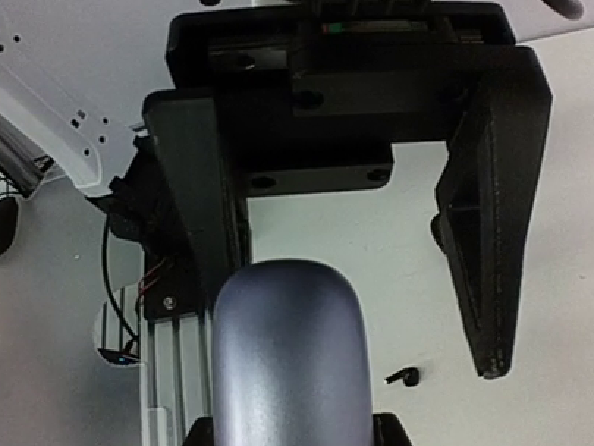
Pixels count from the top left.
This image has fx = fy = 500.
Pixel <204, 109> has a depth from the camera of 0.119 meters.
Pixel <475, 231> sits 0.154 meters from the camera.
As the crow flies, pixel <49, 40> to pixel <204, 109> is 0.549 meters.
